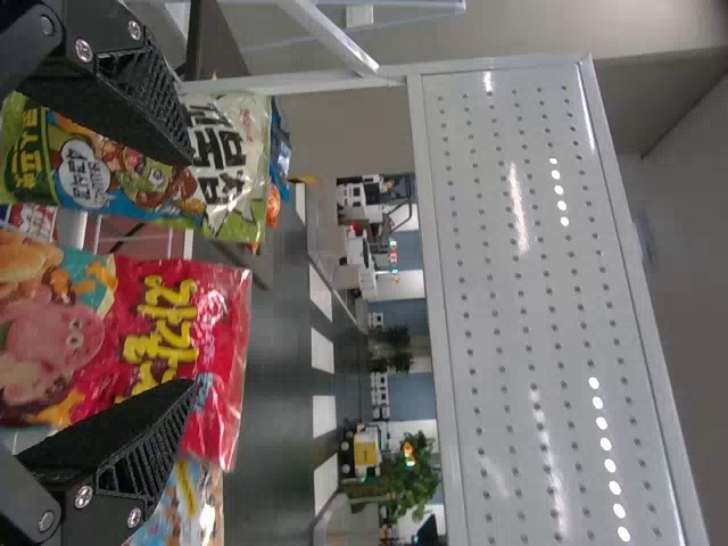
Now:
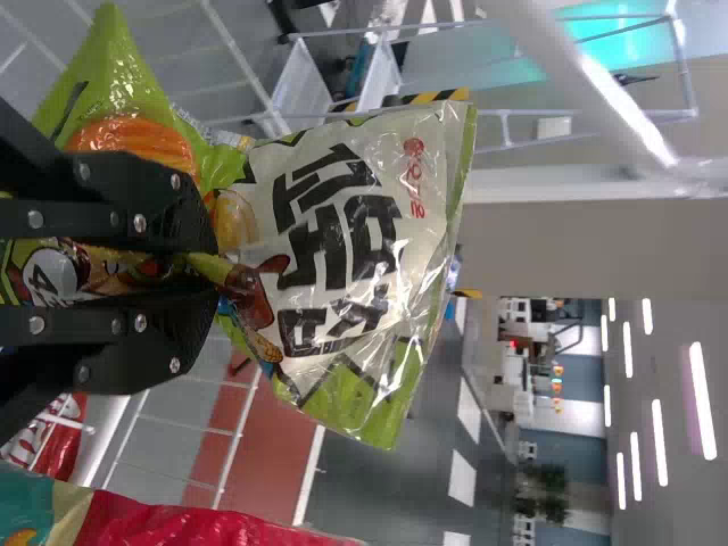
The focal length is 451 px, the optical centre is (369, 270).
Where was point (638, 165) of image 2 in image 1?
[361, 70]
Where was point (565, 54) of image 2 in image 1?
[313, 18]
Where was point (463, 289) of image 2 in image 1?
[298, 176]
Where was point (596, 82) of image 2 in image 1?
[331, 30]
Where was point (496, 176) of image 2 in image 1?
[293, 78]
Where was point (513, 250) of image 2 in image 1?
[338, 136]
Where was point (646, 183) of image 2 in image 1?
[367, 80]
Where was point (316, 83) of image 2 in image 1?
out of view
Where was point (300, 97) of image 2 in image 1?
out of view
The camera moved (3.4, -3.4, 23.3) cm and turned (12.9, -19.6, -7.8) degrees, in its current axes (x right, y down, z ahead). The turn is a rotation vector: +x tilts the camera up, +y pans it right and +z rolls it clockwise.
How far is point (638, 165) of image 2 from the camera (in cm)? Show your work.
Match in image 1: (361, 70)
Lens distortion: small
Corrected for the turn = (361, 70) rotated by (-12.9, 19.6, 7.8) degrees = (537, 186)
Shift in x = 537 - 638 = -101 px
Pixels from centre = 537 - 369 = 168 px
Depth = (focal length × move right - pixels from centre × move ahead) / shift = (451 × 3.4 - 168 × 23.3) / (-101) = (1533.4 - 3914.4) / (-101) = -2381 / (-101) = 23.6 cm
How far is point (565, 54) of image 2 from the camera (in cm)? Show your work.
Match in image 1: (313, 18)
Lens distortion: small
Corrected for the turn = (313, 18) rotated by (-12.9, 19.6, 7.8) degrees = (494, 139)
Shift in y = 139 - 54 = 85 px
Pixels from centre = 139 - 270 = -131 px
Depth = (focal length × move down - pixels from centre × move ahead) / shift = (451 × (-3.4) - (-131) × 23.3) / 85 = (-1533.4 - (-3052.3)) / 85 = 1518.9 / 85 = 17.9 cm
